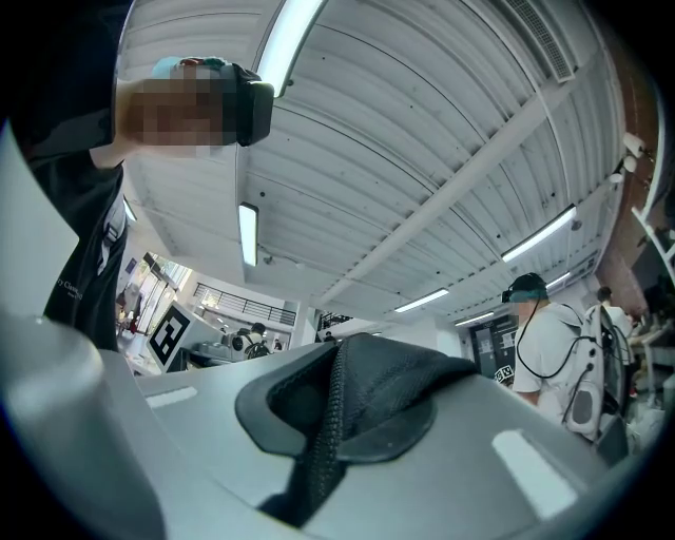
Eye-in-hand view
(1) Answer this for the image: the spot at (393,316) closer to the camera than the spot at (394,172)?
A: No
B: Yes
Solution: A
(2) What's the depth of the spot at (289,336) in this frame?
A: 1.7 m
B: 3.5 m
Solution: B
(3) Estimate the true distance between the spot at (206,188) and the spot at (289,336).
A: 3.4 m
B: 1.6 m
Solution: A
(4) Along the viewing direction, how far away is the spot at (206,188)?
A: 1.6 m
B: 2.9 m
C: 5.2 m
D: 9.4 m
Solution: A
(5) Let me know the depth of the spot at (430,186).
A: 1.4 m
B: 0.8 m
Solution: A
